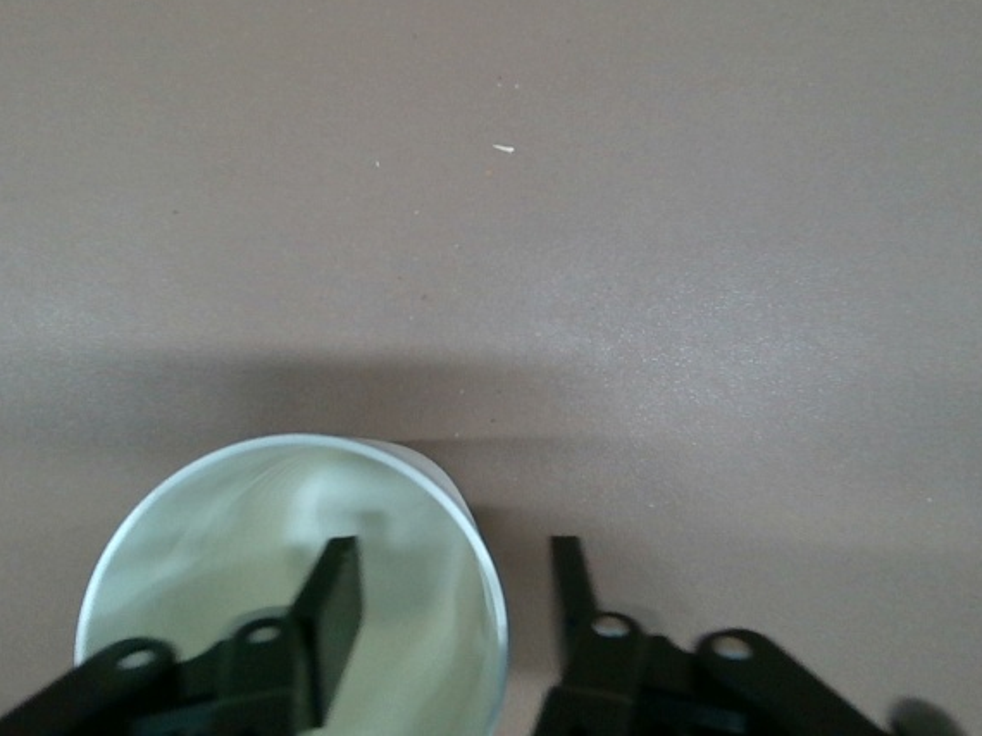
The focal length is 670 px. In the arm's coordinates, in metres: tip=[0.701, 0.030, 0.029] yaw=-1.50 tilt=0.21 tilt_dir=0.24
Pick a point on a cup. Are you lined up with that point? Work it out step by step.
Cup: pixel (223, 545)
Spot straight below the gripper: (462, 539)
Offset right in the picture ~ -0.053 m
Offset up in the picture ~ 0.008 m
Picture right, in the arm's axes = (cos(yaw), sin(yaw)) = (cos(-1.50), sin(-1.50)) = (0.071, -0.997)
Picture up, in the arm's axes = (-sin(yaw), cos(yaw)) = (0.997, 0.071)
Move = offset right * picture right + offset up * picture up = -0.053 * (0.071, -0.997) + 0.008 * (0.997, 0.071) = (0.004, 0.053) m
Goal = tip + move = (0.701, 0.030) + (0.004, 0.053) = (0.705, 0.083) m
Distance to move = sqrt(0.004**2 + 0.053**2) = 0.053 m
Lined up (within 0.02 m)? 0.053 >= 0.02, so no
